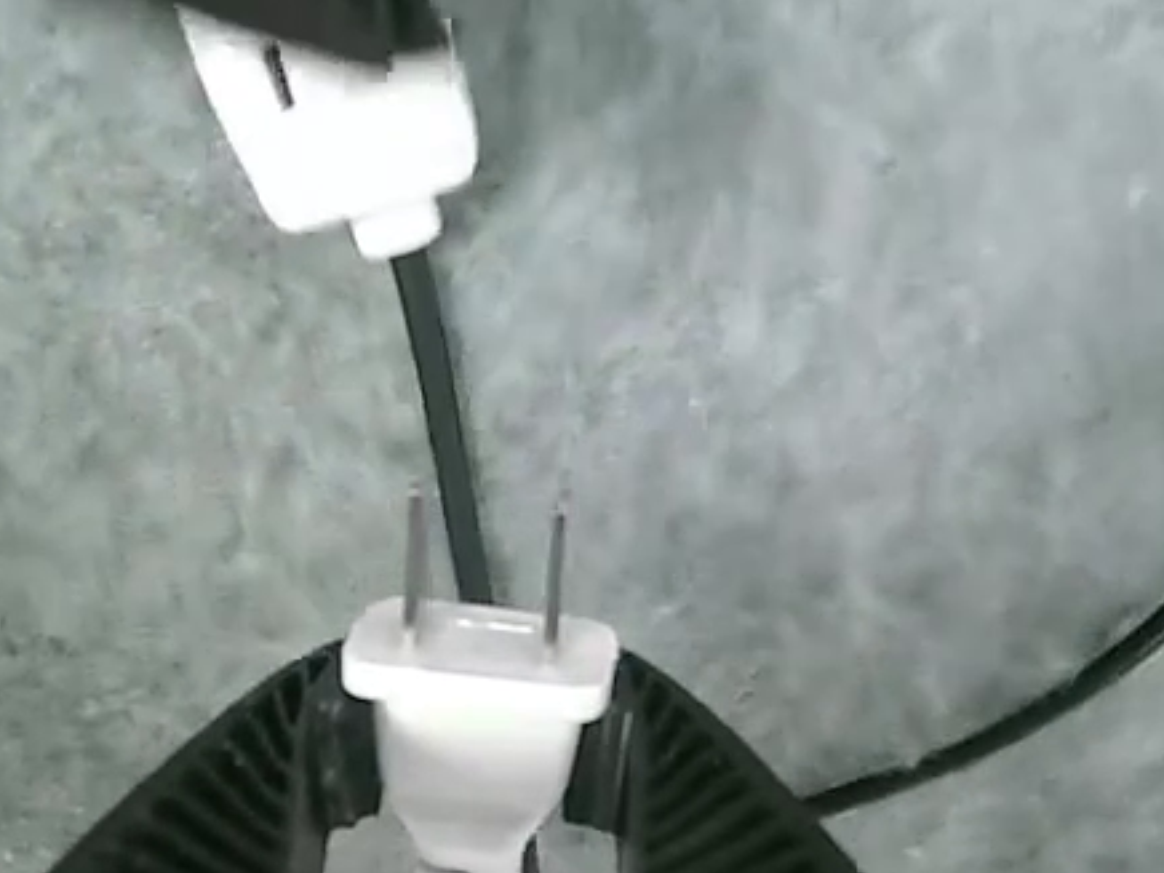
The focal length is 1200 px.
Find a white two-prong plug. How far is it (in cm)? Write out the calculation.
Pixel: (489, 695)
Edges: (345, 688), (566, 773)
Apparent size = √((566 − 345)² + (773 − 688)²) = 237 px
True size ≈ 2.4 cm
Distance = focal length × true size ÷ apparent size = 1200 × 2.4 ÷ 237 = 12.2 cm
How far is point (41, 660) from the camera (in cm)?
19.8
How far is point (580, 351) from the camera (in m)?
0.178
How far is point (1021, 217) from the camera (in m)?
0.171
